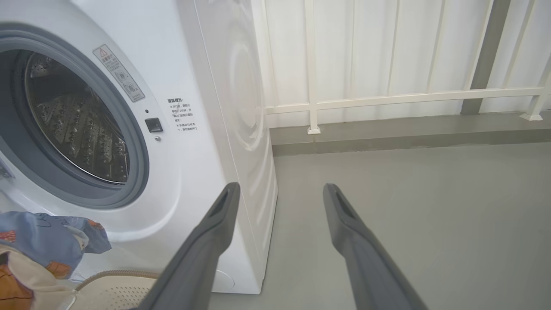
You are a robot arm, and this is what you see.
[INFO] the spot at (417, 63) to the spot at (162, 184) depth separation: 24.4 inches
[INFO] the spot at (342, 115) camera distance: 50.0 inches
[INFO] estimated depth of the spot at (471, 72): 39.0 inches
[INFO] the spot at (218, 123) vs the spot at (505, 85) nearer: the spot at (218, 123)
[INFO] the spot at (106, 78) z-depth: 11.8 inches
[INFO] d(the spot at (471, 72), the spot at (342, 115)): 25.2 inches
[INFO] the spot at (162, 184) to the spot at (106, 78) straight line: 7.3 inches
